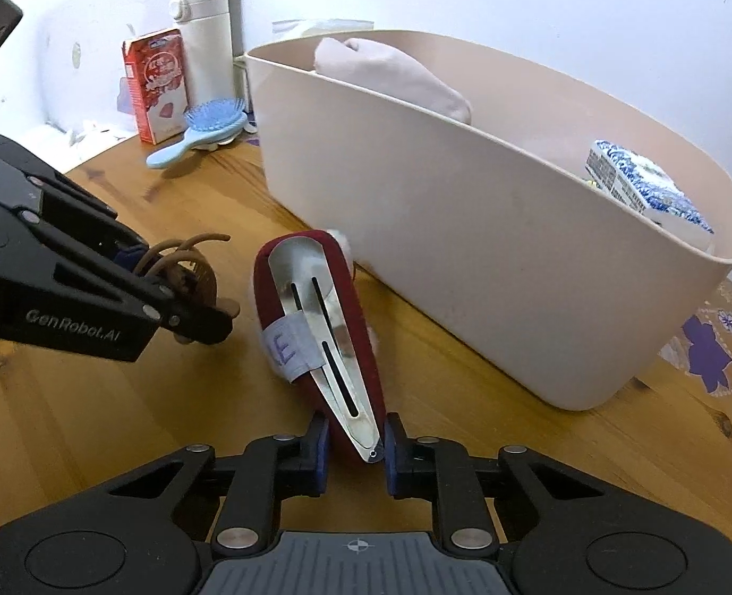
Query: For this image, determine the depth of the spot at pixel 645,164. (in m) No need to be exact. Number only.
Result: 0.15
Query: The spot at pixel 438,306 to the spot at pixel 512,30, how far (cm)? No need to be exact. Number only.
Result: 33
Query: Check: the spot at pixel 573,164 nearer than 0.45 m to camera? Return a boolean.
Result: true
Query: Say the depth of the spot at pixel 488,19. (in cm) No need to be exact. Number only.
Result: 33
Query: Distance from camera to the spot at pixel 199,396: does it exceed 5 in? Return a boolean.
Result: true
